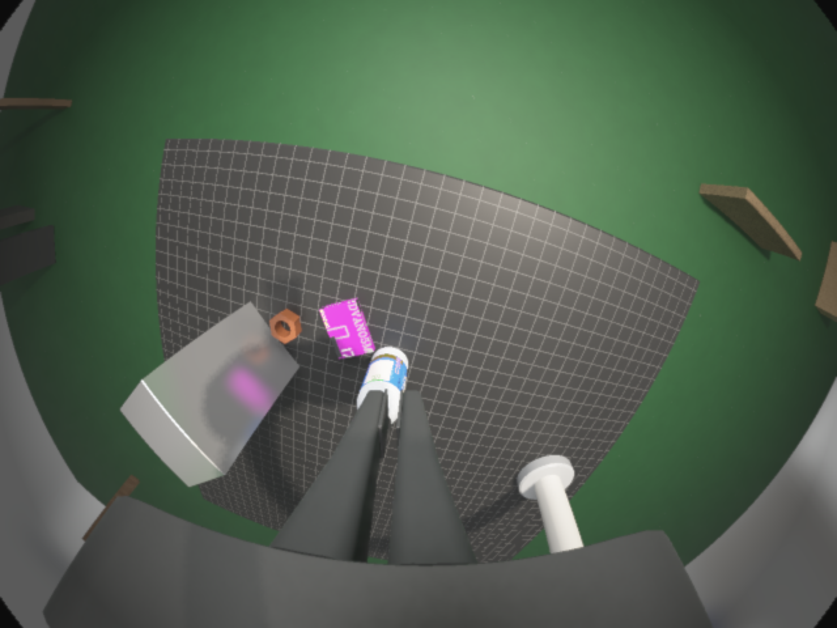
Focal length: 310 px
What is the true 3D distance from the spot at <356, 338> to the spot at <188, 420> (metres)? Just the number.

0.194

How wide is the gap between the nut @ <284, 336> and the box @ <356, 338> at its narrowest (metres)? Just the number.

0.032

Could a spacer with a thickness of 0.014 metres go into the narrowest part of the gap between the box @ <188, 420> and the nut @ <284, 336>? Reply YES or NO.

NO

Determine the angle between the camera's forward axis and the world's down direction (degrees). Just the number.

21

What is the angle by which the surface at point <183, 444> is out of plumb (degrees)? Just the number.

89

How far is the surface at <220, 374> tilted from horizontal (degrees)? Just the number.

90

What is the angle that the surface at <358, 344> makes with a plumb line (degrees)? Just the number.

90

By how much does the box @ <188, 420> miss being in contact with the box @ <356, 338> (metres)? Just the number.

0.060

